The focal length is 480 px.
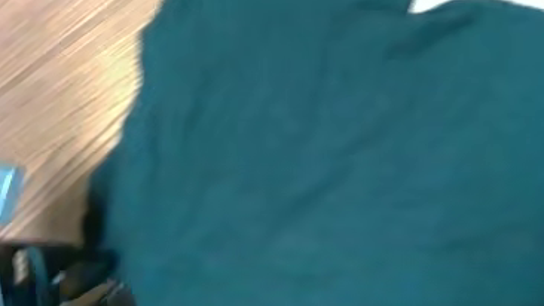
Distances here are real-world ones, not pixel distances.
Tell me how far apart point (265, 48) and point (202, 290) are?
200mm

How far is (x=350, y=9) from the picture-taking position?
35.8 cm

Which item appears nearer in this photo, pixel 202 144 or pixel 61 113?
pixel 202 144

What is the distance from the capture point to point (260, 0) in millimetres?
394

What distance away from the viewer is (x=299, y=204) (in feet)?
1.206

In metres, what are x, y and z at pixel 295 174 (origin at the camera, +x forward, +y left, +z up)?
(0.371, -0.019, -0.016)

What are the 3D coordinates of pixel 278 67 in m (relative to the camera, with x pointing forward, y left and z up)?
(0.383, -0.006, 0.068)

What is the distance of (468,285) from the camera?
30.8cm

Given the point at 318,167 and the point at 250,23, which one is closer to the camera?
the point at 318,167

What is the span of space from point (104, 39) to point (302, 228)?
261 millimetres

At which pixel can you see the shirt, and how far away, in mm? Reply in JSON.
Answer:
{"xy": [388, 134], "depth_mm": 339}

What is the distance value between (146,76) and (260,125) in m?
0.125

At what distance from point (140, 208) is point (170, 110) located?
8.8 centimetres

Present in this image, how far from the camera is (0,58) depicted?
1.744 ft

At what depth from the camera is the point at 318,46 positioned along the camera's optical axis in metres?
0.368

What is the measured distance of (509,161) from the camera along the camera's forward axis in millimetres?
300

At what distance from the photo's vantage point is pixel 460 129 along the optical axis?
31.5cm
